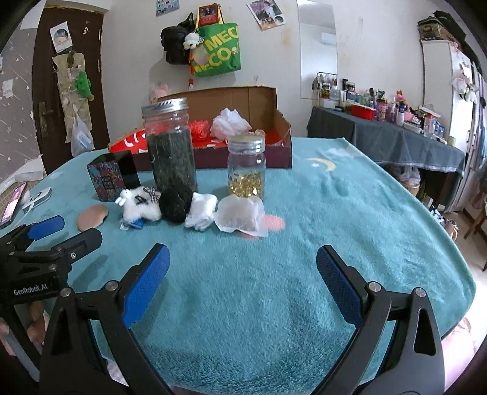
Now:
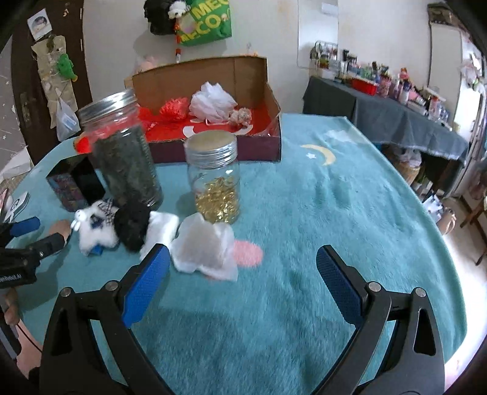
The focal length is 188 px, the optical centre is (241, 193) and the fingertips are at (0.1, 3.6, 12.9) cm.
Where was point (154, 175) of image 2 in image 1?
[194, 170]
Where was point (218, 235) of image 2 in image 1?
[252, 205]
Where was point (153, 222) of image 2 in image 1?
[196, 200]
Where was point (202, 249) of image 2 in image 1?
[239, 216]
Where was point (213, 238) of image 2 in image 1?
[248, 207]
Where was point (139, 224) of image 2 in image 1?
[184, 200]
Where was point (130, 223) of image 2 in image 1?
[179, 197]
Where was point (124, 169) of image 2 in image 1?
[174, 158]
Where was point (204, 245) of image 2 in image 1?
[241, 213]
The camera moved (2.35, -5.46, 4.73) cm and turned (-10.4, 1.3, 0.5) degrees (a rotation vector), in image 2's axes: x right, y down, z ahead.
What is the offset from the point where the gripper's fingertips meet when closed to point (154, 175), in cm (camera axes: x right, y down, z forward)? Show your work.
In image 1: (194, 170)
Lens distortion: small
With the camera's turn undone = (194, 170) rotated by (10.4, -1.3, -0.5) degrees = (187, 134)
Shift in y = 134 − 175 = -41 px
Pixels from centre = 134 − 193 = -59 px
Depth = (focal length × move down − pixels from centre × move ahead) ÷ shift = (188 × (-5.46) − (-59) × 4.73) ÷ (-41) = (-1026.48 − (-279.07)) ÷ (-41) = -747.41 ÷ (-41) = 18.2 cm
Right of the camera ≈ -9.1 cm
Down from the camera ≈ -2.0 cm
From the fingertips = (right, down, depth) − fingertips = (-9.1, -2.0, 18.2) − (0.1, 3.6, 12.9) = (-9.2, -5.6, 5.3) cm
Would the fingertips close on that exact spot? no
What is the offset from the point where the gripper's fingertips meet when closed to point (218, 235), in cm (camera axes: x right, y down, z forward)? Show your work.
In image 1: (252, 205)
Lens distortion: small
With the camera's turn undone = (252, 205) rotated by (10.4, -1.3, -0.5) degrees = (248, 171)
Shift in y = 171 − 235 = -64 px
Pixels from centre = 171 − 193 = -22 px
Depth = (focal length × move down − pixels from centre × move ahead) ÷ shift = (188 × (-5.46) − (-22) × 4.73) ÷ (-64) = (-1026.48 − (-104.06)) ÷ (-64) = -922.42 ÷ (-64) = 14.4 cm
Right of the camera = (x − centre x) × depth ÷ focal length = (218 − 241) × 14.4 ÷ 188 = -1.8 cm
Down from the camera = (y − centre y) × depth ÷ focal length = (235 − 193) × 14.4 ÷ 188 = 3.2 cm
From the fingertips = (right, down, depth) − fingertips = (-1.8, 3.2, 14.4) − (0.1, 3.6, 12.9) = (-1.9, -0.4, 1.5) cm
Would the fingertips close on that exact spot? no
